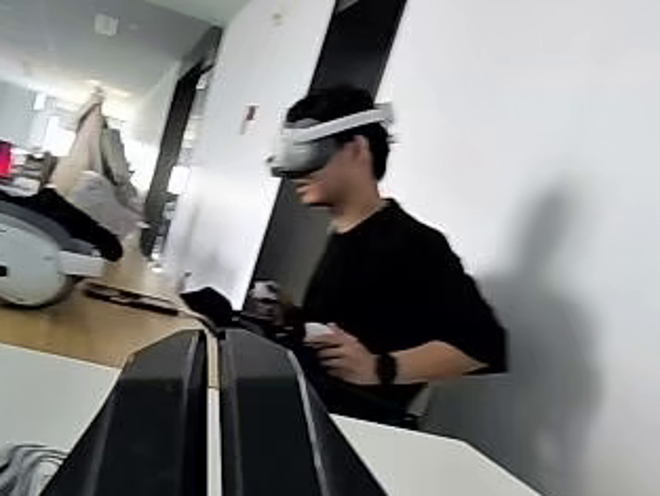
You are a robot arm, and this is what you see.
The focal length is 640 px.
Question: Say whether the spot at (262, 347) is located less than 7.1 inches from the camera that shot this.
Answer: Yes.

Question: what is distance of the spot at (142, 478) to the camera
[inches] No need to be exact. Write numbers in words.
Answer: Two inches.

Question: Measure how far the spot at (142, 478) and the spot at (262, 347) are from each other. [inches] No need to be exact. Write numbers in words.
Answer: One inch.

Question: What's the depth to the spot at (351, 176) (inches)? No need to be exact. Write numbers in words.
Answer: Fifty-two inches.

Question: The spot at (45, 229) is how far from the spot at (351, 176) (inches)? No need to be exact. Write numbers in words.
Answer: Twenty-eight inches.

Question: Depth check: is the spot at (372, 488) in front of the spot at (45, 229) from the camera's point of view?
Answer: Yes.

